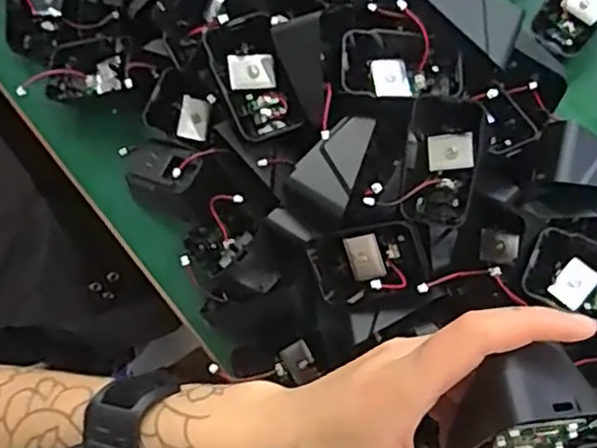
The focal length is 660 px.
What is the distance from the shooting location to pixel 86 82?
50.9 cm

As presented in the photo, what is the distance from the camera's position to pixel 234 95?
430 millimetres

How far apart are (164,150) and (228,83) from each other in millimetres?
69

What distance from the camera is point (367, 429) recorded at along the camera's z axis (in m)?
0.254

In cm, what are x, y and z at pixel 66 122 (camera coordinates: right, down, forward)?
(-16.0, -6.9, 51.0)

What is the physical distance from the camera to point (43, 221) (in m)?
0.622

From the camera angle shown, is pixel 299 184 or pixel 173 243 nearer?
pixel 299 184

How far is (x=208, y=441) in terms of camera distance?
301mm

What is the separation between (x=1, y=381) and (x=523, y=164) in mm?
319

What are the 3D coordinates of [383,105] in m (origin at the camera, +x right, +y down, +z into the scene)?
(0.050, -0.068, 0.388)

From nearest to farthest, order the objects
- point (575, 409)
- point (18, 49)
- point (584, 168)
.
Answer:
point (575, 409), point (584, 168), point (18, 49)

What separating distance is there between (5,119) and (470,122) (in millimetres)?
468

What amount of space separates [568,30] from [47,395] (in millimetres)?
411

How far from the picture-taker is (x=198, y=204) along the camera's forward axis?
474 millimetres

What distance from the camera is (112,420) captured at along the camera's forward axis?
0.327 m

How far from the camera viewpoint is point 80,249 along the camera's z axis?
0.633 meters

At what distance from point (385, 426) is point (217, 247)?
0.761 feet

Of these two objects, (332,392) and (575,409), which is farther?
(332,392)

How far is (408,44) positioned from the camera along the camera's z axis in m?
0.418

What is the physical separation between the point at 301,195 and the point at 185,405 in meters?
0.139

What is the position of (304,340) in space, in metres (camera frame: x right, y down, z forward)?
(0.005, 0.072, 0.406)

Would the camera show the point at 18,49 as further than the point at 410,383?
Yes

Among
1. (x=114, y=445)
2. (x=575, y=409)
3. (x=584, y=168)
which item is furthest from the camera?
(x=584, y=168)
